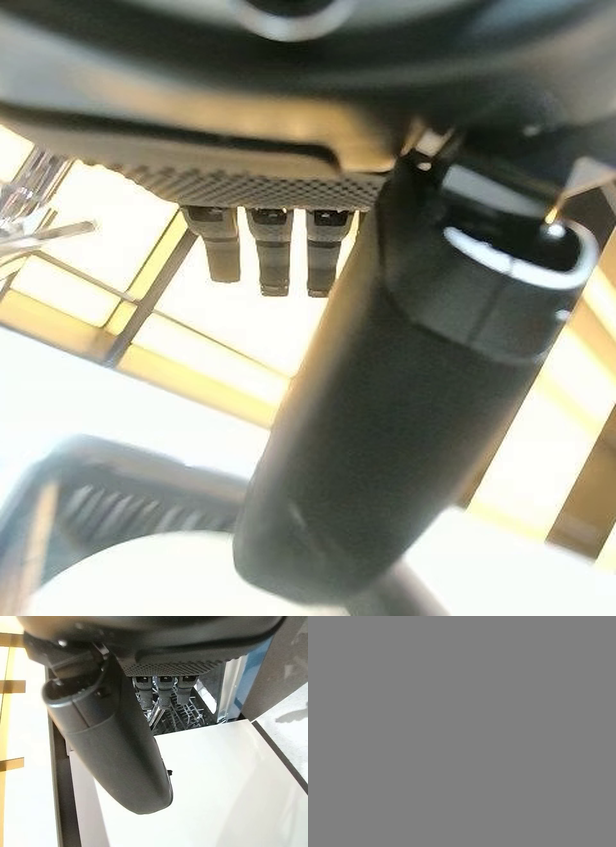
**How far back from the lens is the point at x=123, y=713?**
2.2 inches

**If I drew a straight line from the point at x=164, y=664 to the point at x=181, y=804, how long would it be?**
14.2 inches

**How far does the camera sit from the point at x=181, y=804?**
14.4 inches

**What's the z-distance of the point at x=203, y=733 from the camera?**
24.0 inches

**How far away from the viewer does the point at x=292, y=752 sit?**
27.7 inches

